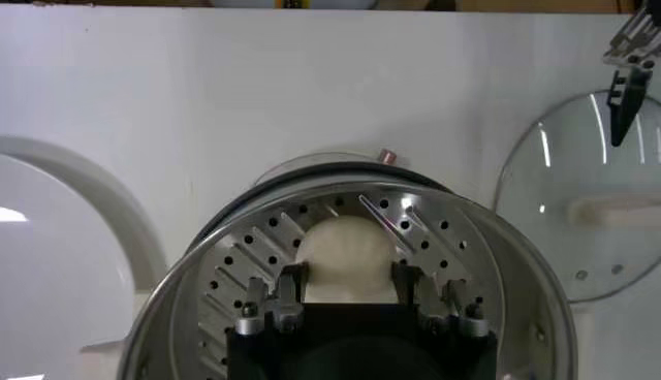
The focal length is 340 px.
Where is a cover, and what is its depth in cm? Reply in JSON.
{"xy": [579, 196], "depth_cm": 43.5}
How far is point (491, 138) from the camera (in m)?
0.408
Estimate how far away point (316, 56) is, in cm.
36.6
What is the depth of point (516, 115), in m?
0.406
